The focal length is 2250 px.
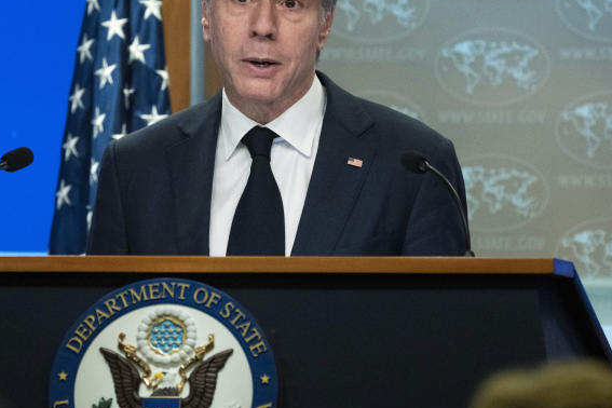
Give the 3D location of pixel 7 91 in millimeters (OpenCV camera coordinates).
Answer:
(-1335, -504, 10013)

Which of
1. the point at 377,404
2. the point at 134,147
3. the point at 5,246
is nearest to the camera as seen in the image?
the point at 377,404

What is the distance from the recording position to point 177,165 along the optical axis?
5340mm

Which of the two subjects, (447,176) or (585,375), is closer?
(585,375)

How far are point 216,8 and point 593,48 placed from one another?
4.73m

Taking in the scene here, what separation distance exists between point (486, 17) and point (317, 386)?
6767 millimetres

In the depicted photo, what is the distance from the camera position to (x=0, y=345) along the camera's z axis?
3857mm

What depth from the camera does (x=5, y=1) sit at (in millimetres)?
10035

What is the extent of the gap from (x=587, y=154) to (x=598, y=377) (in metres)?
9.03

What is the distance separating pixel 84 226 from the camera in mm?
9051

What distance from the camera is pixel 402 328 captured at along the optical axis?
383 cm

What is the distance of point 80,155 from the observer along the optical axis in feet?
30.1

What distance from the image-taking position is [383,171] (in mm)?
5186

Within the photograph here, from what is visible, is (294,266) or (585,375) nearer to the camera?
(585,375)

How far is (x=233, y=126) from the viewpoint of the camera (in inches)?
218

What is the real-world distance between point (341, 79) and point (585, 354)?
6.25 metres

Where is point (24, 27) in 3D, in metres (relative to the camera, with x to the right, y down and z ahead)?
(-1.26, -0.79, 10.02)

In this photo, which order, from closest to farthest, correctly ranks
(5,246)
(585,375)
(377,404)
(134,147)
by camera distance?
1. (585,375)
2. (377,404)
3. (134,147)
4. (5,246)

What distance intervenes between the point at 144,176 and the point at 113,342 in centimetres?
168

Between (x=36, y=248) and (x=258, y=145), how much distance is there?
15.7 feet

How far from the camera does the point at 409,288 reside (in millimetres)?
3861

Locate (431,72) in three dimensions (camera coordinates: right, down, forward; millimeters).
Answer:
(579, -607, 10406)
